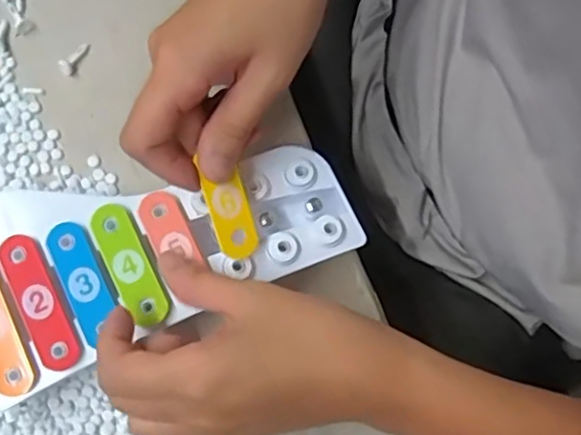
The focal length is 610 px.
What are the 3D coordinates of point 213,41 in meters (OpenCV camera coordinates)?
(-0.036, -0.081, 0.284)

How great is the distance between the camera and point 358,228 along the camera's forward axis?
1.166ft

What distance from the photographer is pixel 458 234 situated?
42.1 cm

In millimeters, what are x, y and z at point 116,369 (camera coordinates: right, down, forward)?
(-79, 69, 267)

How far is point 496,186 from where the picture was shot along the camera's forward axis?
15.43 inches

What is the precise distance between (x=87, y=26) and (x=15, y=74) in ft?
0.188

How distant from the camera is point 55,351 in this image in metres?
0.319

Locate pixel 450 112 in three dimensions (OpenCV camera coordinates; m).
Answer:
(0.095, -0.064, 0.398)

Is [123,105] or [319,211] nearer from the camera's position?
[319,211]

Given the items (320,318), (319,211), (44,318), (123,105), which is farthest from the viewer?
(123,105)

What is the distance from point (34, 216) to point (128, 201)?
5.5cm

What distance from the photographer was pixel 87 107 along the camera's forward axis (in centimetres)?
39.0

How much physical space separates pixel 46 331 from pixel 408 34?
299mm

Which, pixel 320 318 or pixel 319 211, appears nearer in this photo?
pixel 320 318

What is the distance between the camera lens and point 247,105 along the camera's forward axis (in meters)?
0.305

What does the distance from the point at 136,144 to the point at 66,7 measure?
169 millimetres

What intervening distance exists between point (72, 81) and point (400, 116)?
0.222 metres

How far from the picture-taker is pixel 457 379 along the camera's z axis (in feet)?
0.968

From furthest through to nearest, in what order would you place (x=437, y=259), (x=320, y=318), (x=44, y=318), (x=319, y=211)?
(x=437, y=259), (x=319, y=211), (x=44, y=318), (x=320, y=318)

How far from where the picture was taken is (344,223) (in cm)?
35.2

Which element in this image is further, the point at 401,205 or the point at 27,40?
the point at 401,205

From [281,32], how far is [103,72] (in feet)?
0.506

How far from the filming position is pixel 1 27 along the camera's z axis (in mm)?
392
